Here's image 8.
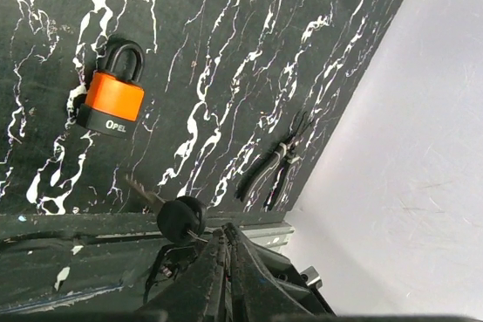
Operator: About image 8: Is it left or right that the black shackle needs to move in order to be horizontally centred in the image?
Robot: right
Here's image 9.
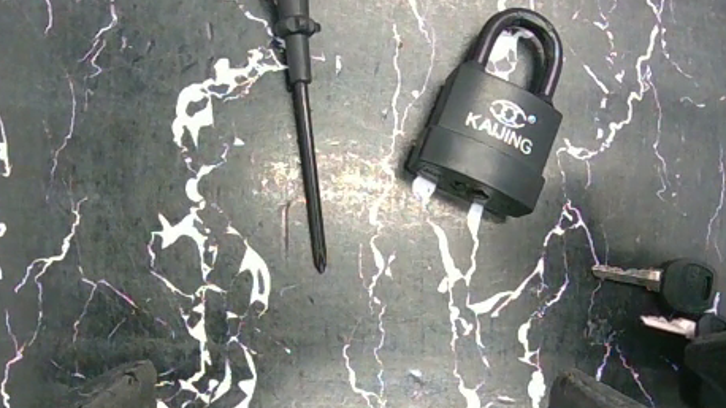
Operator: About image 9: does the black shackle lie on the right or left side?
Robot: right
